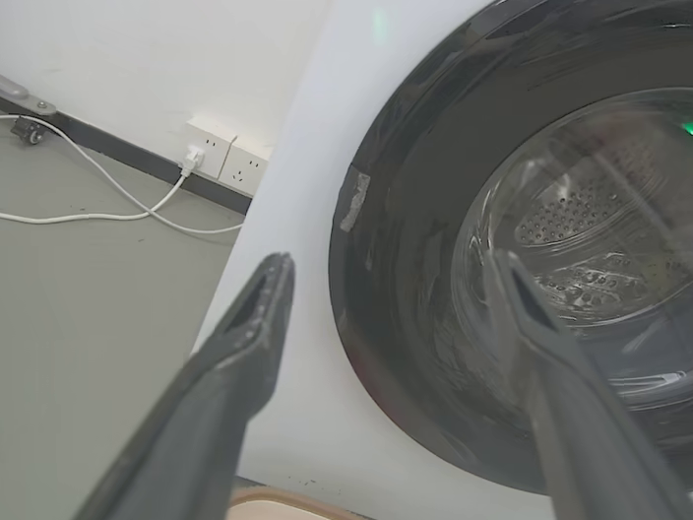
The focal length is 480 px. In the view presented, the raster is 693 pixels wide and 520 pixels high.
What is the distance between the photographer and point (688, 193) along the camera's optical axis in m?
0.373

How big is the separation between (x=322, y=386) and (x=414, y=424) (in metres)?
0.102

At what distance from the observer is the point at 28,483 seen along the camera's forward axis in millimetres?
560

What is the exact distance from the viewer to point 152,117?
3.478 feet

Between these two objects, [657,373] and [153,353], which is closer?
[657,373]

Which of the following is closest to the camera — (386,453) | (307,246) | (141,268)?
(307,246)

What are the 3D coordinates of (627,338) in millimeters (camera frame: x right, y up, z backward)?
(283, -80, -461)

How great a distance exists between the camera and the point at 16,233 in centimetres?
84.2

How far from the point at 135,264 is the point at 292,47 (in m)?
0.495

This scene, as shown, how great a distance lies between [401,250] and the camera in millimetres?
371

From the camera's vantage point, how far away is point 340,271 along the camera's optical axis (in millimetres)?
380

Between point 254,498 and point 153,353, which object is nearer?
point 254,498

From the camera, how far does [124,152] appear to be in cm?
111.3

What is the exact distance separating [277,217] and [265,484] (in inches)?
15.04

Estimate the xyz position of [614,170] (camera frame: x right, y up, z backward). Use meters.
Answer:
(0.222, 0.074, -0.374)

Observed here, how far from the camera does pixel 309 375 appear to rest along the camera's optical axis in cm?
49.5

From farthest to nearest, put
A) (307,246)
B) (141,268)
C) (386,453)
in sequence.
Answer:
(141,268)
(386,453)
(307,246)

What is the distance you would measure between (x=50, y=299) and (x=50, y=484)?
29.5 centimetres

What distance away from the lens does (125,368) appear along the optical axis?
71.5 centimetres

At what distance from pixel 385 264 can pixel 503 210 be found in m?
0.115

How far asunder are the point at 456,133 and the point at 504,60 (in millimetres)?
55

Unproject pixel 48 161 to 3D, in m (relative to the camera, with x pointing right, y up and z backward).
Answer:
(-0.599, 0.202, -1.023)
